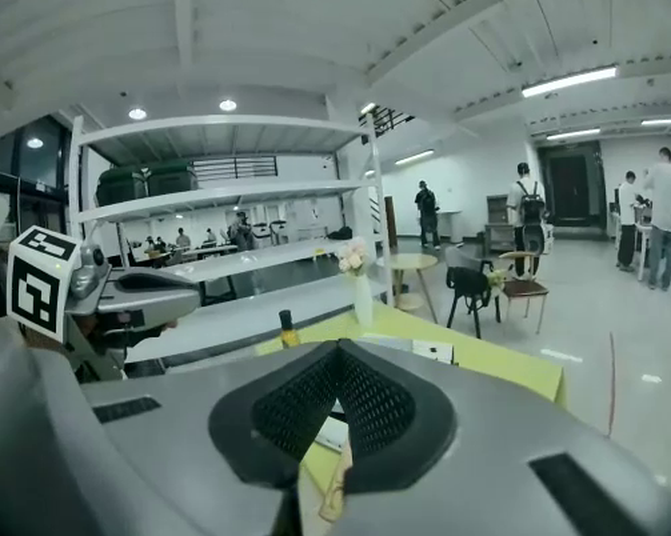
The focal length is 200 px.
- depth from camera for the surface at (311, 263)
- 4370 millimeters from the camera.
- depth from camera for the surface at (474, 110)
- 2242 millimeters from the camera.
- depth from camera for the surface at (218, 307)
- 1470 millimeters from the camera.
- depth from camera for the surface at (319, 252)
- 1273 millimeters from the camera.
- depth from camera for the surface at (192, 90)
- 1282 millimeters from the camera.
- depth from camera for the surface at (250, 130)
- 1050 millimeters from the camera.
